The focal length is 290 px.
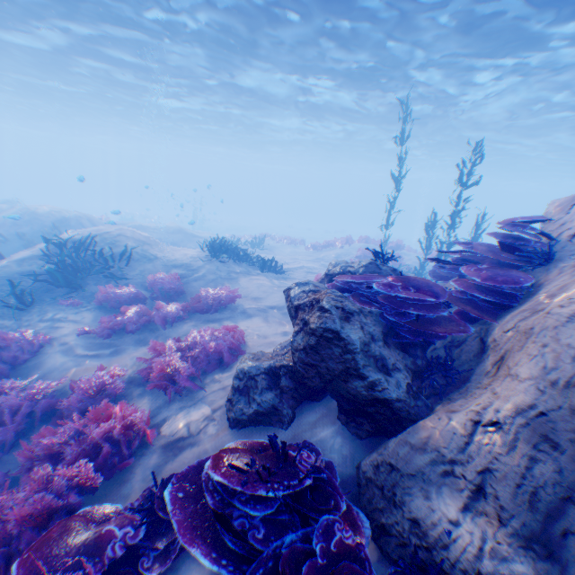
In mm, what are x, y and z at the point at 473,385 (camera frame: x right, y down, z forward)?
(2182, 1157, 3381)

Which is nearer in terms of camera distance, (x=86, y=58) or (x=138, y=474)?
(x=138, y=474)

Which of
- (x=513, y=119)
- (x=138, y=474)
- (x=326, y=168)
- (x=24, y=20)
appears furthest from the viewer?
(x=326, y=168)

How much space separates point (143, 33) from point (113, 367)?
59.0 feet

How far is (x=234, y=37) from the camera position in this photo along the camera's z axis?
1461cm

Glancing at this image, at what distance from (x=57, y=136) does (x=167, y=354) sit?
78.2m

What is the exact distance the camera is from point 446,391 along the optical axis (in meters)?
4.01

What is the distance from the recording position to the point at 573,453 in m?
2.33

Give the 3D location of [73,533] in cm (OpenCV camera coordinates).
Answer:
(-220, 253, 296)

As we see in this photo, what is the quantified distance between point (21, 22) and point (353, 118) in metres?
23.1

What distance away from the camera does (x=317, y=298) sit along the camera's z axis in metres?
4.41

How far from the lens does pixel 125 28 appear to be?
1481cm

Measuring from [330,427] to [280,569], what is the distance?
6.61 feet

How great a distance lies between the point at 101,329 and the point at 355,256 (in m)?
15.3

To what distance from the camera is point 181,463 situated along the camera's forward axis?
13.1 feet

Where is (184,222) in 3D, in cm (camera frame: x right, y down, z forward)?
(-1687, -1068, 4716)

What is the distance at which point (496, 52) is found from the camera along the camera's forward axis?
1361 centimetres

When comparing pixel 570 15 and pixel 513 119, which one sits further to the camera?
pixel 513 119

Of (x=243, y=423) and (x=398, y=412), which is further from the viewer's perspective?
(x=243, y=423)

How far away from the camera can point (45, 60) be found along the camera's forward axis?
794 inches

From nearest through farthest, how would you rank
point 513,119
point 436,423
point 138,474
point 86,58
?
point 436,423 < point 138,474 < point 86,58 < point 513,119

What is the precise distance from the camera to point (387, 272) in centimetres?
636

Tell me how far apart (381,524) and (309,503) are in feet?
2.66
